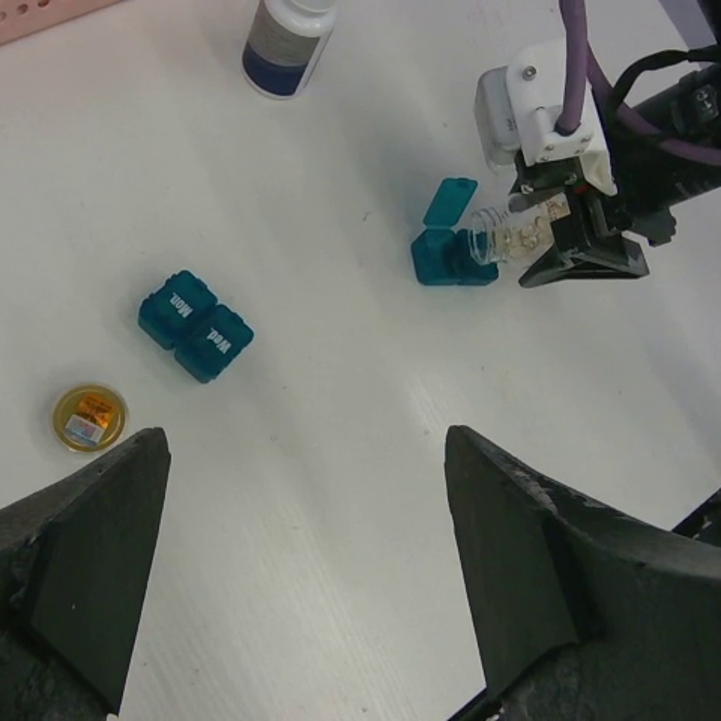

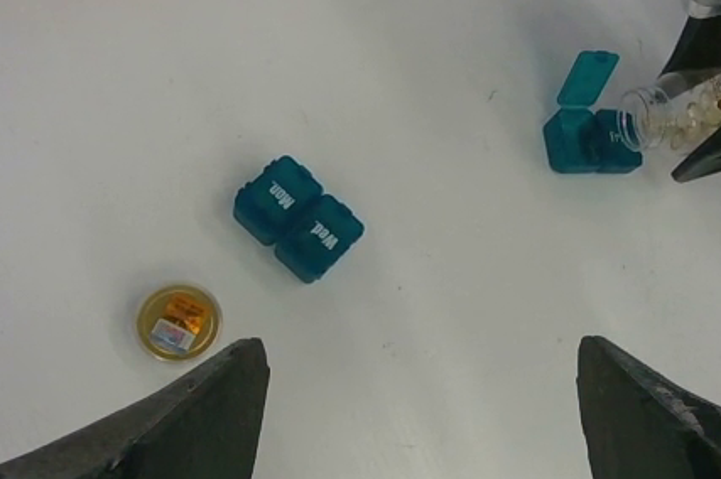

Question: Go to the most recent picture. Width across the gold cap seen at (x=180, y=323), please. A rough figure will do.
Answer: My estimate is 0.04 m.

